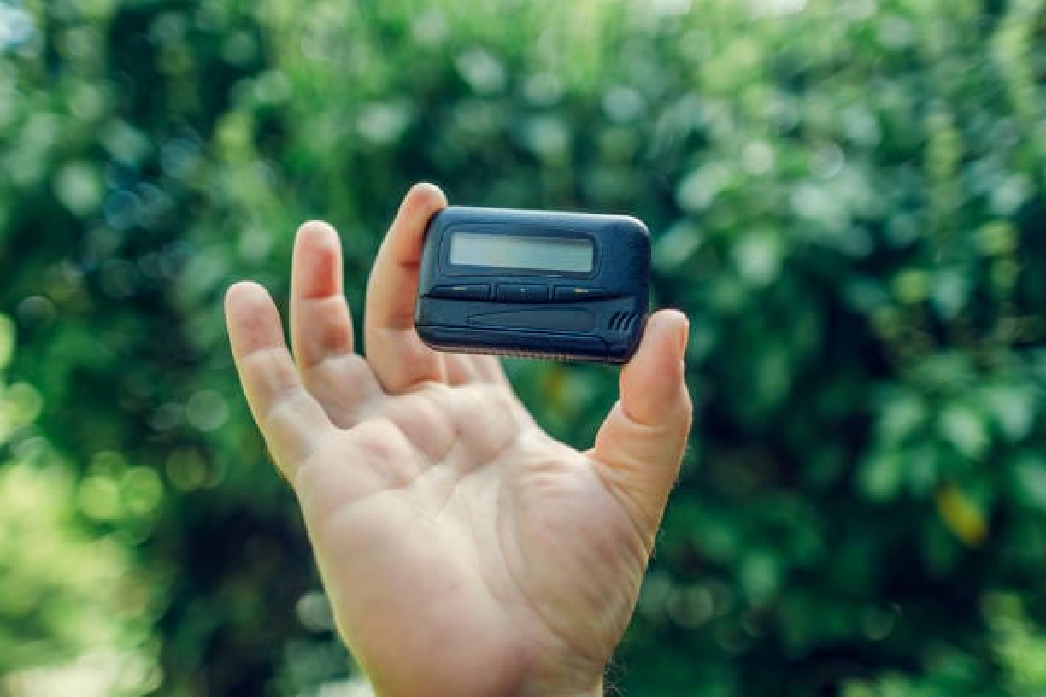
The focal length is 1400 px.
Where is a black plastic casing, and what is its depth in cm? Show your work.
Position in the image: (535, 292)
Opposite edges: (417, 287), (648, 289)
Size in the image = sqrt((648 - 417)^2 + (289 - 287)^2) = 231 px
Actual size: about 7.0 cm
Depth = focal length * actual size / size in the image = 1400 * 7.0 / 231 = 42.4 cm
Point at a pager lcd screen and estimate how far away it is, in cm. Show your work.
Position in the image: (522, 251)
Opposite edges: (450, 248), (593, 257)
Size in the image = sqrt((593 - 450)^2 + (257 - 248)^2) = 143 px
Actual size: about 4.4 cm
Depth = focal length * actual size / size in the image = 1400 * 4.4 / 143 = 43.1 cm
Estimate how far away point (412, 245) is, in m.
0.439
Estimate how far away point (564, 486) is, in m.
0.428
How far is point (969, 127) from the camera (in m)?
0.552
